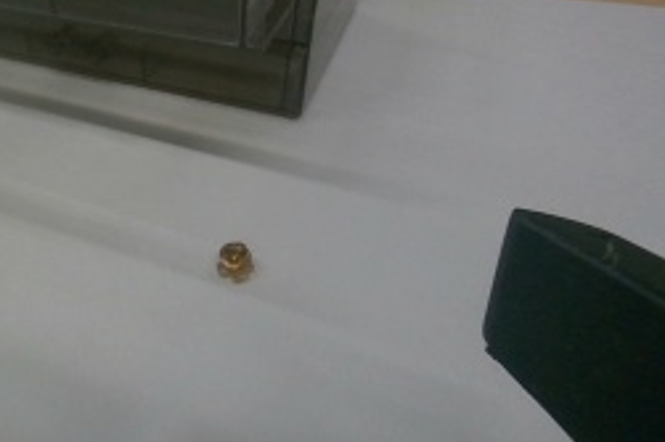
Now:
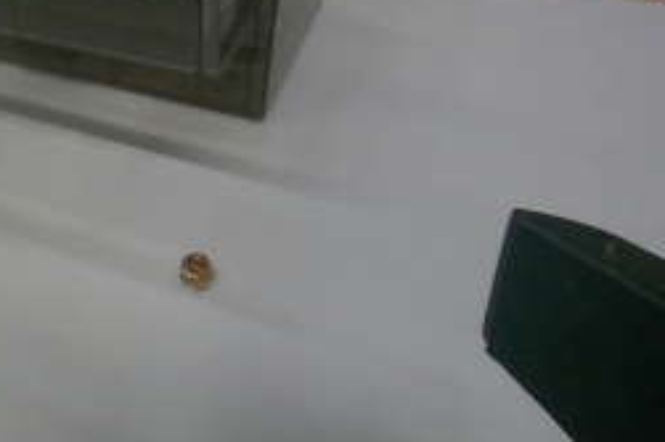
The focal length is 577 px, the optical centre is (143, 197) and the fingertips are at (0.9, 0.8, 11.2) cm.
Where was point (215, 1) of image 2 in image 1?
out of view
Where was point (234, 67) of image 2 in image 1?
[270, 63]
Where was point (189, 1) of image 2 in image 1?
out of view
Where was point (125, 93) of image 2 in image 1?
[158, 93]
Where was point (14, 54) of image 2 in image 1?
[43, 55]
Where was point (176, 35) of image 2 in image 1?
[219, 7]
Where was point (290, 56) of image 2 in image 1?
[324, 60]
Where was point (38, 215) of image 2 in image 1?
[67, 207]
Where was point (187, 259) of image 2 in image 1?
[225, 249]
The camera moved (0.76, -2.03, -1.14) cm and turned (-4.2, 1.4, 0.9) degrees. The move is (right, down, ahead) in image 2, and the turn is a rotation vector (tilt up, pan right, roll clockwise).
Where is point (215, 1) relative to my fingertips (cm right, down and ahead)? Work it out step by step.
Match in image 1: out of view, so can't triangulate
Estimated depth ≈ 17.4 cm
Right of the camera = (x - centre x) · depth / focal length = (215 - 143) · 17.4 / 577 = 2.2 cm
Down from the camera = (y - centre y) · depth / focal length = (1 - 197) · 17.4 / 577 = -5.9 cm
From the fingertips = (right, down, depth) - fingertips = (2.2, -5.9, 17.4) - (0.9, 0.8, 11.2) = (1.3, -6.7, 6.2) cm
Would closing now pinch that exact spot? no
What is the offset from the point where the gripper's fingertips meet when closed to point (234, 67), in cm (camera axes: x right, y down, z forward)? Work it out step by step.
Match in image 1: (270, 63)
Lens distortion: small
Corrected for the turn = (270, 63) rotated by (4.2, -1.4, -0.9) degrees = (255, 16)
Shift in y = 16 - 67 = -51 px
Pixels from centre = 16 - 197 = -181 px
Depth = (focal length · move down - pixels from centre · move ahead) / shift = (577 · (-2.03) - (-181) · (-1.14)) / (-51) = (-1171.31 - 206.34) / (-51) = -1377.65 / (-51) = 27.0 cm
Right of the camera = (x - centre x) · depth / focal length = (234 - 143) · 27.0 / 577 = 4.3 cm
Down from the camera = (y - centre y) · depth / focal length = (67 - 197) · 27.0 / 577 = -6.1 cm
From the fingertips = (right, down, depth) - fingertips = (4.3, -6.1, 27.0) - (0.9, 0.8, 11.2) = (3.4, -6.9, 15.8) cm
Would closing now pinch that exact spot? no
